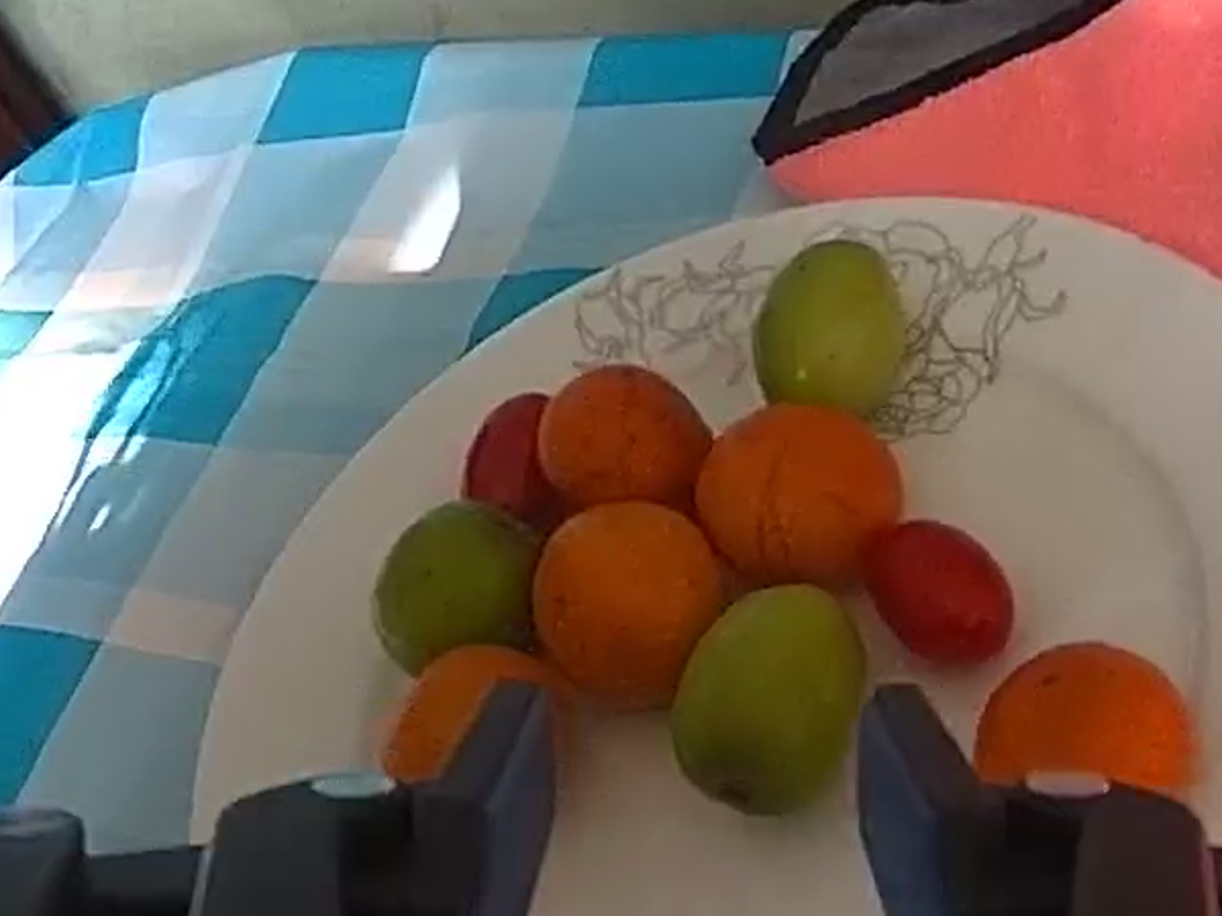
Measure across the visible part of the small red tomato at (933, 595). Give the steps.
Physical size ≈ 1.9 cm
Opposite edges: (890, 625), (992, 557)
Size in pixels = √((992 - 890)² + (625 - 557)²) = 123 px
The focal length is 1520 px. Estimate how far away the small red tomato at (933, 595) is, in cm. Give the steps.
Depth = focal length × physical size / size in pixels = 1520 × 1.9 / 123 = 23.5 cm
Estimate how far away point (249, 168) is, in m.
0.44
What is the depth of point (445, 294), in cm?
36.7
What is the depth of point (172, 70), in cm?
49.9
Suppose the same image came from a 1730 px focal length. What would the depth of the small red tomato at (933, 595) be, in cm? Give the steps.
Depth = focal length × physical size / size in pixels = 1730 × 1.9 / 123 = 26.7 cm
